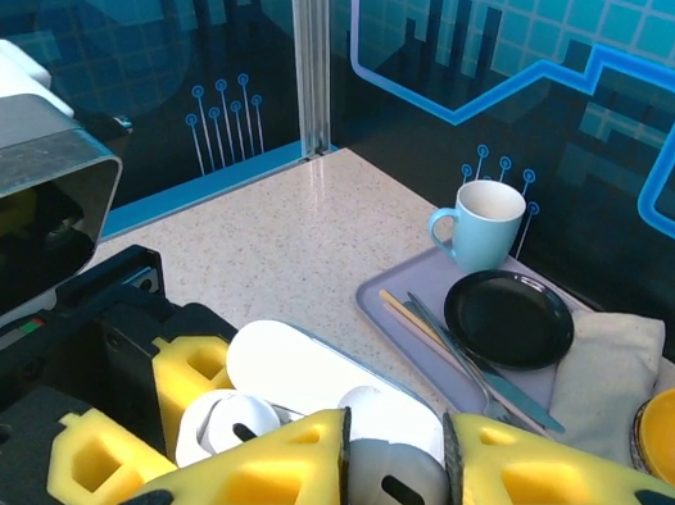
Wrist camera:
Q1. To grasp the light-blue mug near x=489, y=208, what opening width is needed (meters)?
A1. Roughly 0.118 m

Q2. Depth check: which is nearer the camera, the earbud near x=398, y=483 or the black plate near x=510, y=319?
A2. The earbud

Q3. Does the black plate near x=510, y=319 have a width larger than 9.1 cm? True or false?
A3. True

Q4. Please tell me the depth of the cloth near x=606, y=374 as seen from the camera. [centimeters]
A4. Roughly 51.8 cm

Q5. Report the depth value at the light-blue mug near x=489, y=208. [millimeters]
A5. Roughly 637 mm

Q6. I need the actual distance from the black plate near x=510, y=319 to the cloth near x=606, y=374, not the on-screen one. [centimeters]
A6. Roughly 12.0 cm

